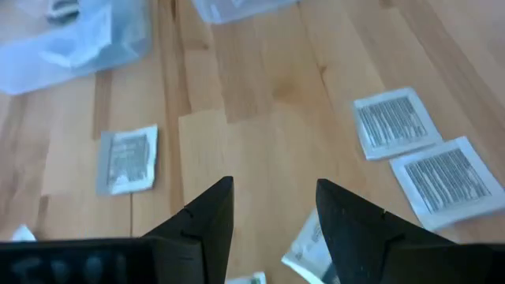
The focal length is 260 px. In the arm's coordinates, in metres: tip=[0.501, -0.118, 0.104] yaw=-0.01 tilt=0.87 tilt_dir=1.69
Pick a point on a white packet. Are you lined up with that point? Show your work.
White packet: at (453, 189)
Spot straight below the gripper: (287, 226)
Gap right in the picture ≈ 0.112 m
Gap up in the picture ≈ 0.019 m
Picture right, in the arm's axes = (cos(yaw), sin(yaw)) = (cos(-0.01), sin(-0.01)) = (1.000, -0.010)
Picture up, in the arm's axes = (-sin(yaw), cos(yaw)) = (0.010, 1.000)
Move = gap right × picture right + gap up × picture up = 0.112 × (1.000, -0.010) + 0.019 × (0.010, 1.000) = (0.112, 0.018) m
New position = tip + move = (0.501, -0.118) + (0.112, 0.018) = (0.613, -0.100) m
Distance to move = √(0.112² + 0.018²) = 0.113 m
Lined up (within 0.02 m)? 0.113 ≥ 0.02, so no
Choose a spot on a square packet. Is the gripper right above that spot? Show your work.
Square packet: at (127, 156)
Spot straight below the gripper: (287, 226)
Gap right in the picture ≈ -0.134 m
Gap up in the picture ≈ 0.063 m
Picture right, in the arm's axes = (cos(yaw), sin(yaw)) = (cos(-0.01), sin(-0.01)) = (1.000, -0.010)
Picture up, in the arm's axes = (-sin(yaw), cos(yaw)) = (0.010, 1.000)
Move = gap right × picture right + gap up × picture up = -0.134 × (1.000, -0.010) + 0.063 × (0.010, 1.000) = (-0.133, 0.064) m
New position = tip + move = (0.501, -0.118) + (-0.133, 0.064) = (0.368, -0.054) m
Distance to move = √((-0.133)² + 0.064²) = 0.148 m
Lined up (within 0.02 m)? 0.148 ≥ 0.02, so no
